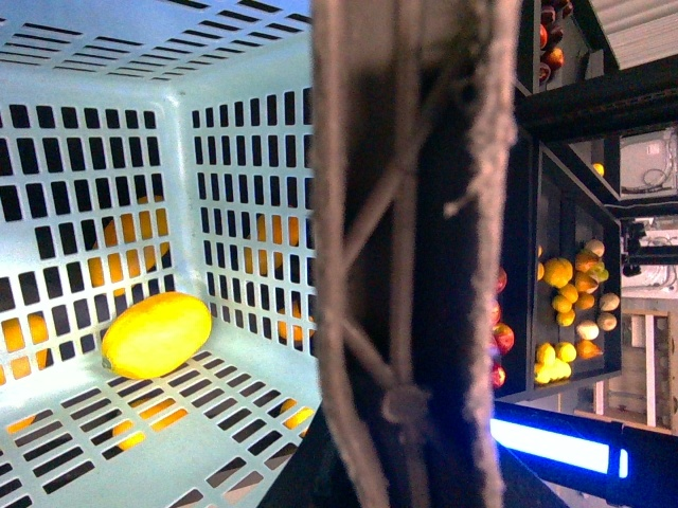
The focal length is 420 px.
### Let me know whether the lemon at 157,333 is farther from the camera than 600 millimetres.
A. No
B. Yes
A

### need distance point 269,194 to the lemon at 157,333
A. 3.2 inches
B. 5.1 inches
B

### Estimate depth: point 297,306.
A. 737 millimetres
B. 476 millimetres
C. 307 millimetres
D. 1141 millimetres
C

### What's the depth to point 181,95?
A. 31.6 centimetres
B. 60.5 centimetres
A

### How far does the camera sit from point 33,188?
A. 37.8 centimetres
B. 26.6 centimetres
B

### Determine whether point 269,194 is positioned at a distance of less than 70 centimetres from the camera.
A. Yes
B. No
A

